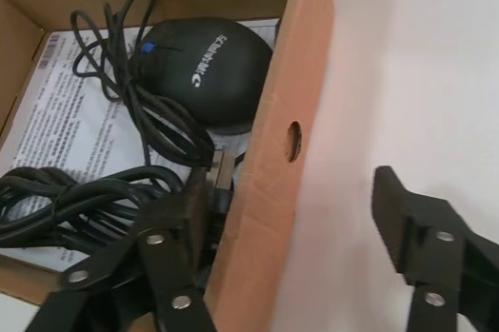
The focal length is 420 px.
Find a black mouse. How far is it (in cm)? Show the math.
Position in the image: (203, 56)
Opposite edges: (182, 105), (236, 22)
Apparent size = √((236 - 182)² + (105 - 22)²) = 99 px
Physical size ≈ 5.0 cm
Distance = focal length · physical size / apparent size = 420 · 5.0 / 99 = 21.2 cm
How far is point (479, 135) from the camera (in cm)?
18.2
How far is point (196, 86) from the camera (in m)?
0.20
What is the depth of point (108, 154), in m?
0.25
